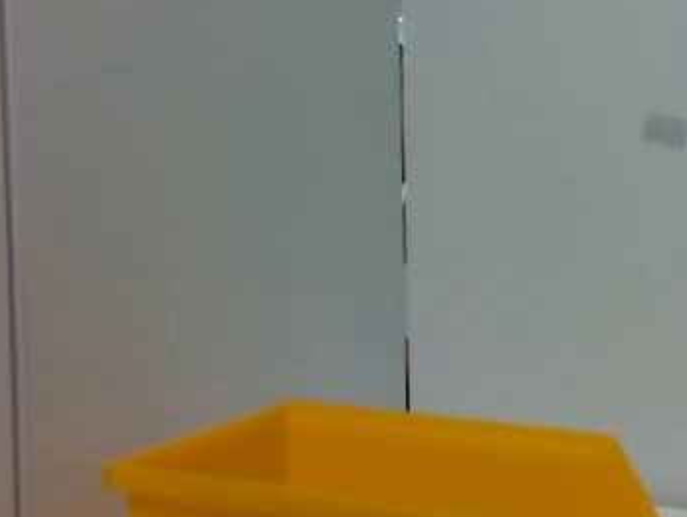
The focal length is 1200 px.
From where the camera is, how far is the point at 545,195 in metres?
0.86

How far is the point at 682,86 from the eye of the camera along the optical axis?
31.75 inches

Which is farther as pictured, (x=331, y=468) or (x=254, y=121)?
(x=254, y=121)

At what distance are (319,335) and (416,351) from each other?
0.14 metres

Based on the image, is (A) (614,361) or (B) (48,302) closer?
(B) (48,302)

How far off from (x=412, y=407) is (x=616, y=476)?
386mm

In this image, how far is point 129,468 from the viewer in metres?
0.51

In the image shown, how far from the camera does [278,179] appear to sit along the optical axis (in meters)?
0.75

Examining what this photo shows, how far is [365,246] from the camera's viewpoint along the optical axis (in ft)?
2.80

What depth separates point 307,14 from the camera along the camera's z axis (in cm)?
77.7

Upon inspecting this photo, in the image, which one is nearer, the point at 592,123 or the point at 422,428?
the point at 422,428

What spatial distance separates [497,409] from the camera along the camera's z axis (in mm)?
890

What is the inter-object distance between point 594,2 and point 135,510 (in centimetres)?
49.3

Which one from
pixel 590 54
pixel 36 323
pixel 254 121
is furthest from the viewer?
pixel 590 54

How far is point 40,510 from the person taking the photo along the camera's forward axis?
22.84 inches

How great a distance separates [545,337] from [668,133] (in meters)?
0.17

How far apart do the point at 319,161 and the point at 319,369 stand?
0.14m

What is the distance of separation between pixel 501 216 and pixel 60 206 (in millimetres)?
381

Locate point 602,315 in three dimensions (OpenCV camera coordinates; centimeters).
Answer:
(18.3, 4.1, 84.9)

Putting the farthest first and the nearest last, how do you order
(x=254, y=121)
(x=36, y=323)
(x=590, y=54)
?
1. (x=590, y=54)
2. (x=254, y=121)
3. (x=36, y=323)

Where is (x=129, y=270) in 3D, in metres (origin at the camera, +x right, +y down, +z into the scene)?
(-0.110, 0.006, 0.629)

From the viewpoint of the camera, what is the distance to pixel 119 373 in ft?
2.05

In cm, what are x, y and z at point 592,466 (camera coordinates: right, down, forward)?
(11.2, 9.3, 54.4)
